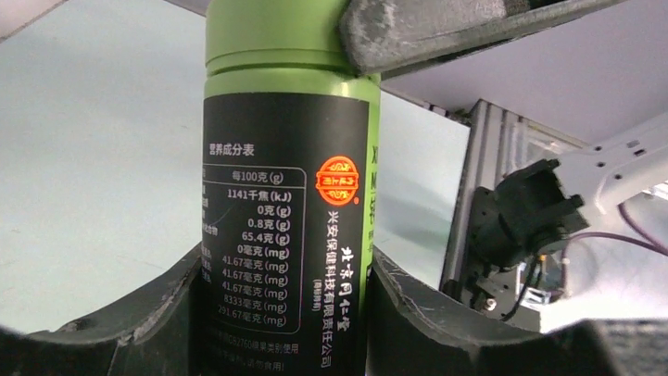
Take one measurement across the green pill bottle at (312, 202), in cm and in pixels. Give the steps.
Actual size ≈ 4.5 cm
Edge pixels: (202, 199), (373, 204)
Size in pixels = √((373 - 202)² + (204 - 199)²) = 171 px
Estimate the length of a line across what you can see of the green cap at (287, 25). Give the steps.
Actual size ≈ 3.3 cm
Edge pixels: (206, 28), (337, 24)
Size in pixels = √((337 - 206)² + (28 - 24)²) = 131 px
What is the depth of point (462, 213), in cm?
55.6
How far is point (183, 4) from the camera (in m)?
0.752
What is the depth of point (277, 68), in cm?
9.2
